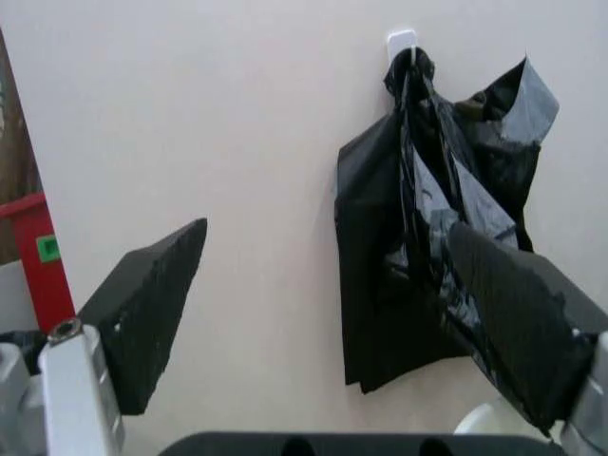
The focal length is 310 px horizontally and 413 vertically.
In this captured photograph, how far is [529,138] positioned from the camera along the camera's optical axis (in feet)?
1.30

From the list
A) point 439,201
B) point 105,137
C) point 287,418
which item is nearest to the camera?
point 439,201

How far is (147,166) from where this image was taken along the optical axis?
0.49 meters

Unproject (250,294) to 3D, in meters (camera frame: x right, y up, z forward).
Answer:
(-0.089, -0.083, 0.530)

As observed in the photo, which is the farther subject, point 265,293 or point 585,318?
point 265,293

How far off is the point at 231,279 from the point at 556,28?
653 millimetres

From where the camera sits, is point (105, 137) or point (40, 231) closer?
point (105, 137)

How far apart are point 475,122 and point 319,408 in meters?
0.45

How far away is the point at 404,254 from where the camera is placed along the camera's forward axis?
0.49 meters

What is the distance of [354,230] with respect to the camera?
0.48 m

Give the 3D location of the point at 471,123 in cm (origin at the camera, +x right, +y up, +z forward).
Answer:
(24.8, 11.6, 44.8)

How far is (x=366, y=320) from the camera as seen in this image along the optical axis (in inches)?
19.78

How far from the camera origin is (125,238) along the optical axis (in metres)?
0.49

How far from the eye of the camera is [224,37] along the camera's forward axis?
479 mm

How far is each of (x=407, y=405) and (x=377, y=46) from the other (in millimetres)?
495

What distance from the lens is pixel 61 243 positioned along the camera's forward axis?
481 millimetres

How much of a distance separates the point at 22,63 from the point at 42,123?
66mm

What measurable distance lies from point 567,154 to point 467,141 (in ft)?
0.88

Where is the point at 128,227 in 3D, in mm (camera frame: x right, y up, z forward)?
(-278, 3, 493)

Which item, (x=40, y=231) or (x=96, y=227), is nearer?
(x=96, y=227)

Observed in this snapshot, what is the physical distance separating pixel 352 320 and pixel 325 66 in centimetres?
31.3

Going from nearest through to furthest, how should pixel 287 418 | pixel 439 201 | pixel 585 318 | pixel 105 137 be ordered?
pixel 585 318 < pixel 439 201 < pixel 105 137 < pixel 287 418

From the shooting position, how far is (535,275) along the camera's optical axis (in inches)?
3.23
